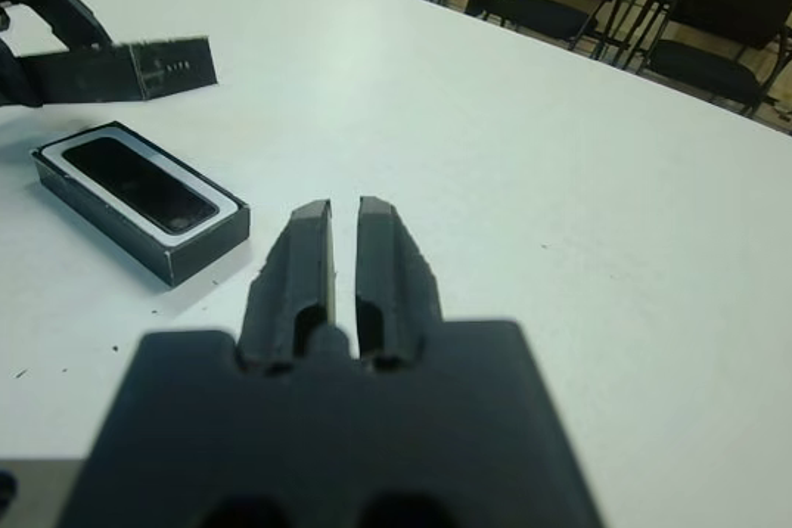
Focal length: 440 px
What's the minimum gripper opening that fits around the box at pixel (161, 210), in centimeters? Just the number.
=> 5
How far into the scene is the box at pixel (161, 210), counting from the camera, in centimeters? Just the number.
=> 20
